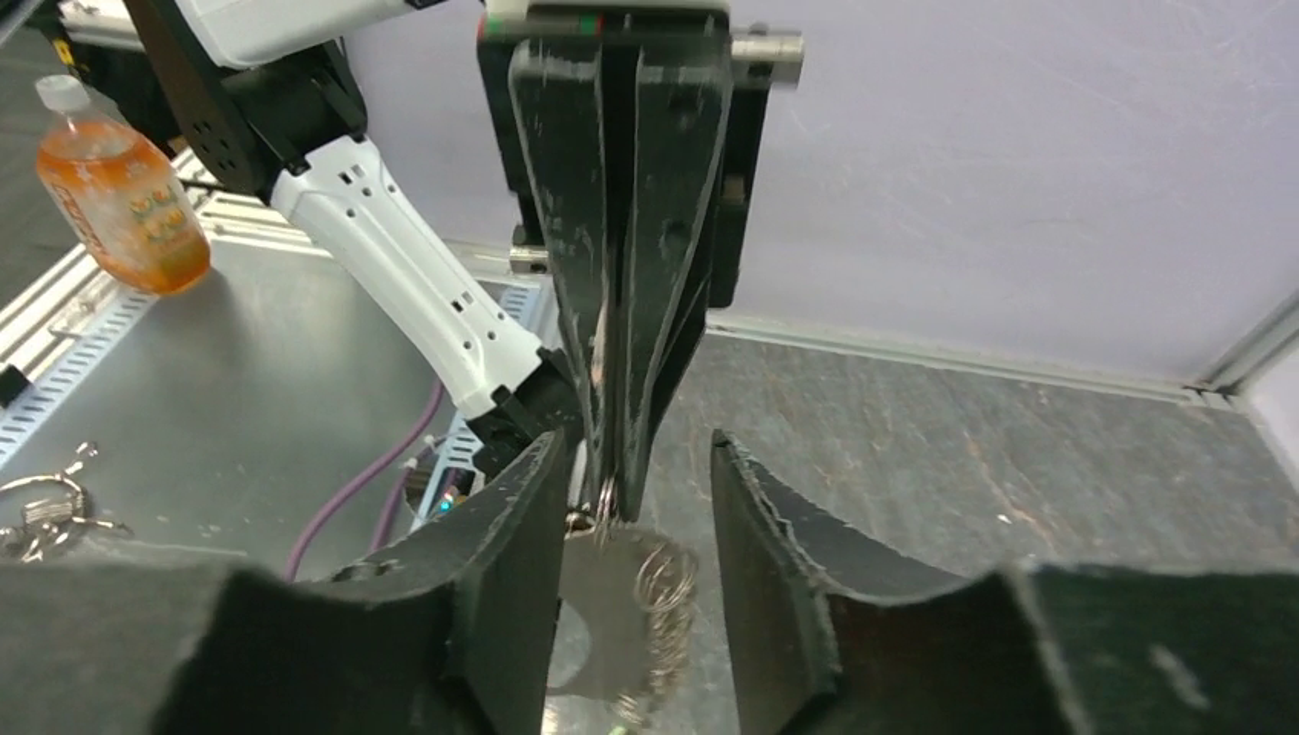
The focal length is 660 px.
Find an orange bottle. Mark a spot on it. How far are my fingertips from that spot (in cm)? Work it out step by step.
Where the fingertips would meet: pixel (639, 444), depth ≈ 15.0 cm
Orange bottle: pixel (106, 175), depth ≈ 56.8 cm
Ahead = object depth − fingertip depth = 56.8 − 15.0 = 41.8 cm
Right of the fingertips ≈ -46.6 cm
Down from the fingertips ≈ -18.5 cm
Distance = √(ahead² + right² + down²) = √(41.8² + (-46.6)² + (-18.5)²) = 65.3 cm
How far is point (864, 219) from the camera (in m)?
0.69
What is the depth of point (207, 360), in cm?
61.8
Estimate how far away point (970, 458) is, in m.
0.64
